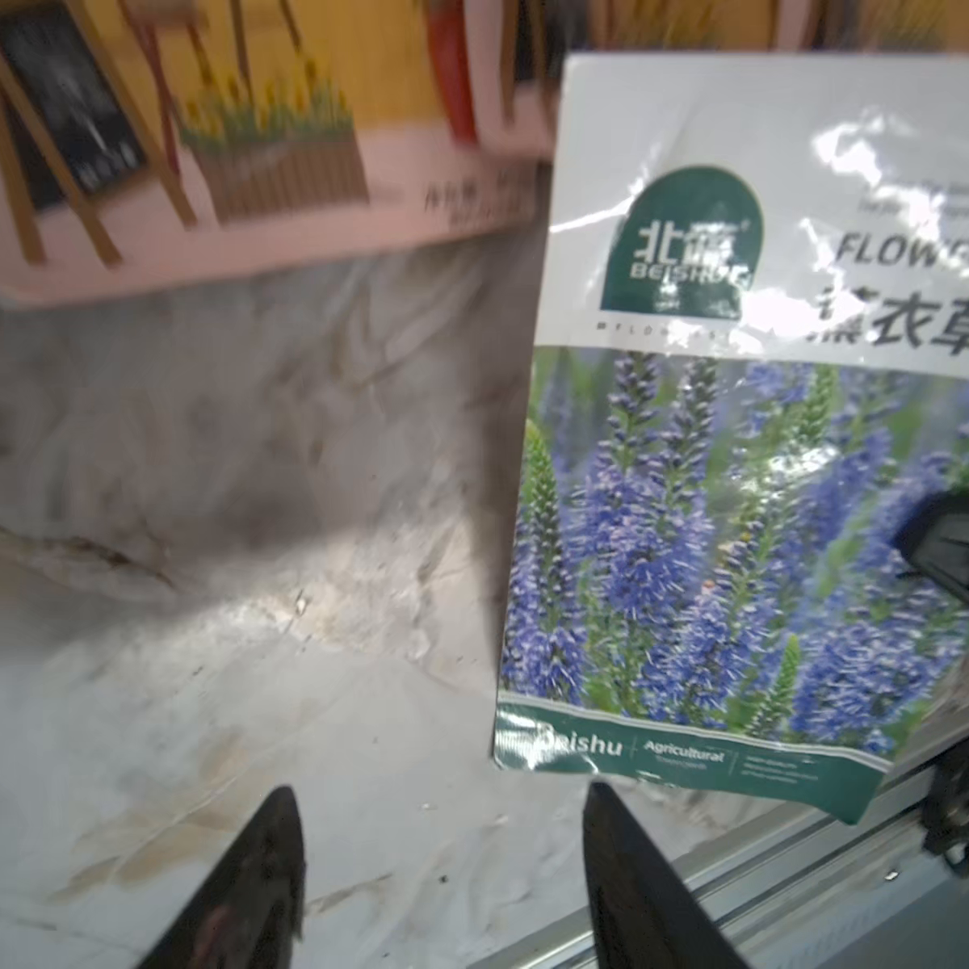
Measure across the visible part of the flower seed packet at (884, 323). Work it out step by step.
Actual span ≈ 16.9 cm
Edge pixels: (833, 814), (913, 58)
Apparent span = sqrt((913 - 833)^2 + (814 - 58)^2) = 760 px
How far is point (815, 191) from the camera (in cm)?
8.6
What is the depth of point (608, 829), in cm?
8.2
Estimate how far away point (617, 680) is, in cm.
14.2
